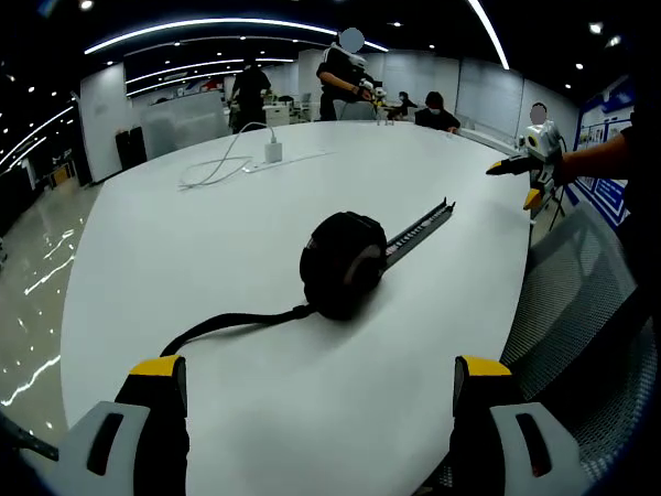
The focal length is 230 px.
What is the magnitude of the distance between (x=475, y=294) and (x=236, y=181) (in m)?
0.502

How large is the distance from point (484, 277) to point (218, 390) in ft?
1.092

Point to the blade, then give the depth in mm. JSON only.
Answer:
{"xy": [419, 223], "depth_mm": 342}

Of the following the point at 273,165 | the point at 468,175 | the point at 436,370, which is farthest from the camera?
the point at 468,175

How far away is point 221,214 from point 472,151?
4.258 ft

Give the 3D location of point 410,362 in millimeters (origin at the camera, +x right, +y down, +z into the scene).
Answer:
(71, 100, 179)

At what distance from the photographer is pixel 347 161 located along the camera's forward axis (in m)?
0.609

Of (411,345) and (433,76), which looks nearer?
(411,345)

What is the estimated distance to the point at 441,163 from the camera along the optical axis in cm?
70.6

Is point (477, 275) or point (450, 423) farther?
point (477, 275)

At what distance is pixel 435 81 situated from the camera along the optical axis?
3986 millimetres

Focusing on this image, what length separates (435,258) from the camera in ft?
0.964

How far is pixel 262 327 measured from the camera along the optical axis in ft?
0.660

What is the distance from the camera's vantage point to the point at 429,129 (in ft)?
5.180

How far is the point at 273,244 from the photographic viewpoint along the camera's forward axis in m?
0.302

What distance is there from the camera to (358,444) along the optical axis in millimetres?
123

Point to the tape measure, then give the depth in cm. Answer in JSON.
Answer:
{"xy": [344, 263], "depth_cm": 17.8}

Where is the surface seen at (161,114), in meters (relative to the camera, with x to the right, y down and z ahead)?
(-0.777, -0.627, 0.729)

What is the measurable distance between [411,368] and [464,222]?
1.038 feet
